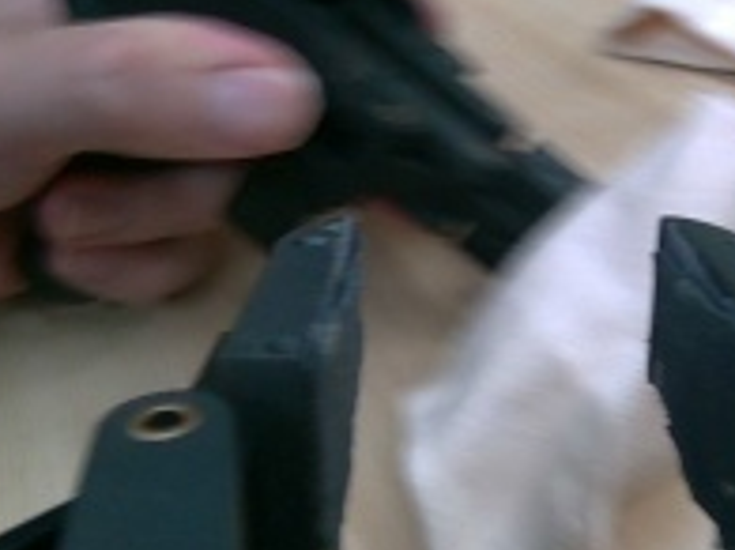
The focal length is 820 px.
Input: I'd like the distance from the camera to the spot at (359, 133).
Output: 16.0 centimeters
Input: The spot at (96, 389) to the spot at (567, 502), how far?
Output: 12.5 centimeters
Input: Tell which is farther away: the spot at (96, 389) or the spot at (586, 435).
Output: The spot at (96, 389)
